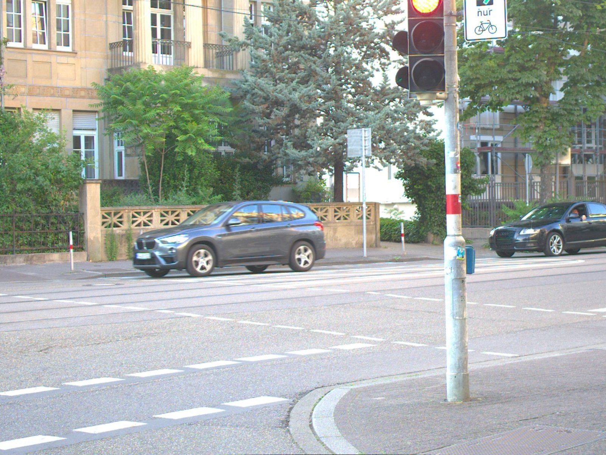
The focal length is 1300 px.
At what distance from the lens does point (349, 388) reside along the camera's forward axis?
35.7 ft

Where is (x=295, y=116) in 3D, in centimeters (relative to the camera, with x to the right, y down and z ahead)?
(-21, -325, 3823)

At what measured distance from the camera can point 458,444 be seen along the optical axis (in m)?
8.21

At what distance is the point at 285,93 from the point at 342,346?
24.8 meters

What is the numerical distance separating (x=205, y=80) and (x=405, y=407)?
31800 mm

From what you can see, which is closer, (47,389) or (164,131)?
(47,389)

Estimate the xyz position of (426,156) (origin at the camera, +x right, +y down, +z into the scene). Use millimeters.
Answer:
(3710, -2115, 38828)

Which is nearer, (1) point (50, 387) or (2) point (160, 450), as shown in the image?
(2) point (160, 450)

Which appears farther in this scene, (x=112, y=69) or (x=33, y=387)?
(x=112, y=69)

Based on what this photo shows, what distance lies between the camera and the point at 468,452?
7876mm

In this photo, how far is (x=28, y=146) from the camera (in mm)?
33754

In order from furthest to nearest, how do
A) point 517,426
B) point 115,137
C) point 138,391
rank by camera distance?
point 115,137 → point 138,391 → point 517,426

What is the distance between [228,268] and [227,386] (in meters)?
15.9

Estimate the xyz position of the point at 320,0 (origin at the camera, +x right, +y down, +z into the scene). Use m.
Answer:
(0.55, -6.99, 40.22)

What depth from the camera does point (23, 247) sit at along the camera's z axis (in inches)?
1277

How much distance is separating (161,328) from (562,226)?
19937mm

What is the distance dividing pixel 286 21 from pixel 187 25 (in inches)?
191

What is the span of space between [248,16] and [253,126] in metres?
4.93

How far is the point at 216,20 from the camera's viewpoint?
143 ft

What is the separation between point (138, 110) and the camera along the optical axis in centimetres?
3535

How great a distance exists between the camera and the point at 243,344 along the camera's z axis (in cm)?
1405

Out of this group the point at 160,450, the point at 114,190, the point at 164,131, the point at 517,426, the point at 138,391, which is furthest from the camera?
the point at 114,190

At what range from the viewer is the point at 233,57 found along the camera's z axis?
43.8m
